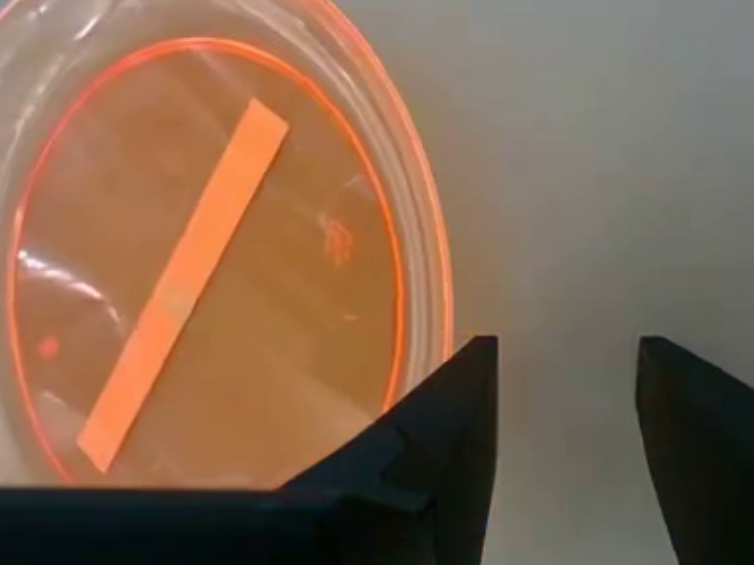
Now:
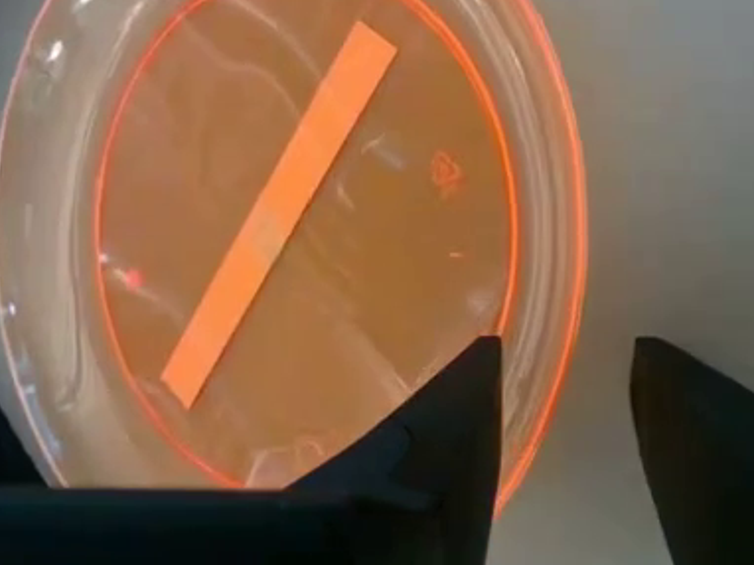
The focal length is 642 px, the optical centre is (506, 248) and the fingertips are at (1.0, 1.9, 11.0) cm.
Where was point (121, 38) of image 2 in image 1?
[21, 127]
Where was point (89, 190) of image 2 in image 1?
[0, 271]
